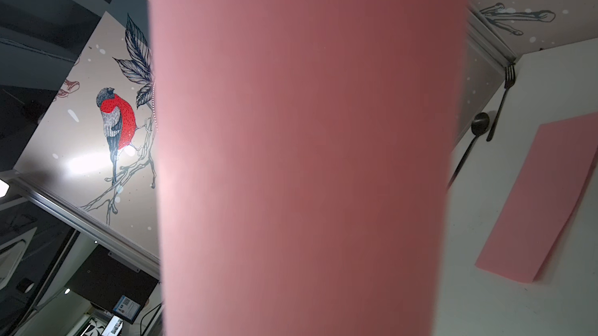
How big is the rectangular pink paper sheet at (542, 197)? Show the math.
Real span ≈ 30.2 cm
Endpoints: (505, 277), (580, 116)
Apparent span = sqrt((580 - 505)^2 + (277 - 116)^2) = 178 px
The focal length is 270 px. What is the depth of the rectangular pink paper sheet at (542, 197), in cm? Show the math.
Distance = focal length * real span / apparent span = 270 * 30.2 / 178 = 45.8 cm
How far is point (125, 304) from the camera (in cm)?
85.7
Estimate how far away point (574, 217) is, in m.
0.402
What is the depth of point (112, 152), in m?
0.743
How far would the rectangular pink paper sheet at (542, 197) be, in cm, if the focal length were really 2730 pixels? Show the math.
Distance = focal length * real span / apparent span = 2730 * 30.2 / 178 = 463.2 cm
